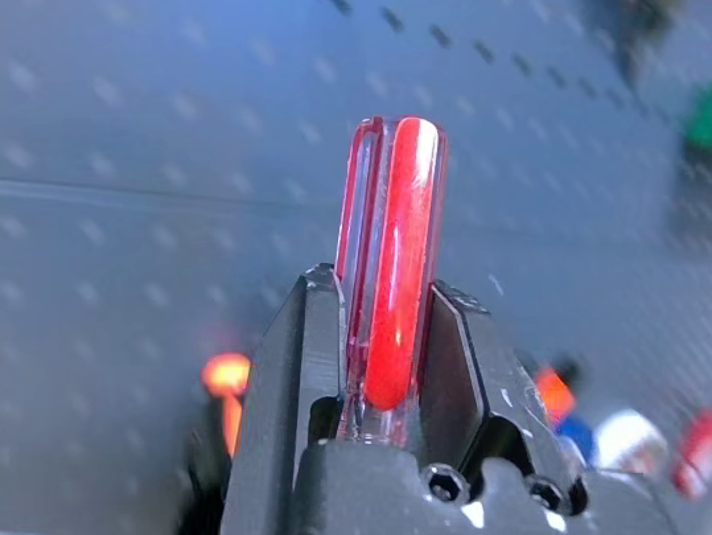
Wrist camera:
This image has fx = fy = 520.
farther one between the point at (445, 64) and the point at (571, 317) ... the point at (571, 317)
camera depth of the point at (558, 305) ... 312 mm
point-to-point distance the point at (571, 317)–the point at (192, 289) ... 230 mm
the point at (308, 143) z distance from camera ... 203 mm
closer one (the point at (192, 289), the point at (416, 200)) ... the point at (416, 200)
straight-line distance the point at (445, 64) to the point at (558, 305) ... 165 mm
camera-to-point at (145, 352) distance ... 205 mm
